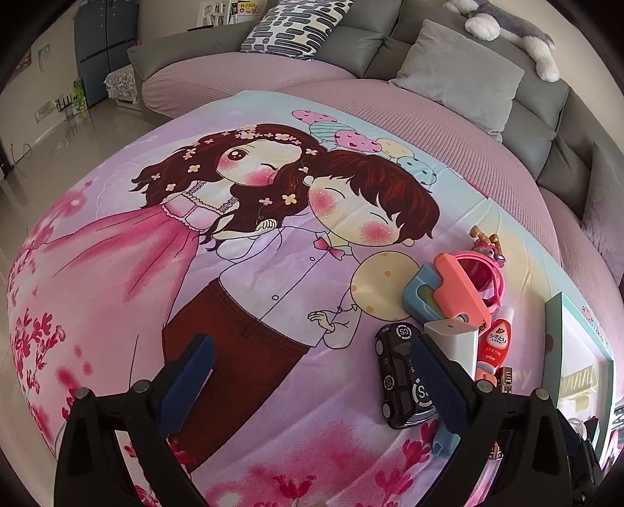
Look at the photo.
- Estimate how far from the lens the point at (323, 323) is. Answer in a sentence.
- The scene depth at the point at (323, 323) is 0.156 m.
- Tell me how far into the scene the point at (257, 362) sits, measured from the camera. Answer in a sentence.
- Judging by eye, the point at (257, 362) is 0.136 m from the camera.
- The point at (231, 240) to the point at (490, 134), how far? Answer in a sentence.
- In the real scene, the point at (231, 240) and the point at (490, 134) are separated by 0.790 m, point to point.
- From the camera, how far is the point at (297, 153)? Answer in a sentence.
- The estimated depth of the point at (297, 153) from the camera is 0.237 m.
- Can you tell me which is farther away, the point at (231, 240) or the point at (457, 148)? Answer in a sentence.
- Ranking the point at (231, 240) and the point at (457, 148) by depth, the farther comes out as the point at (457, 148).
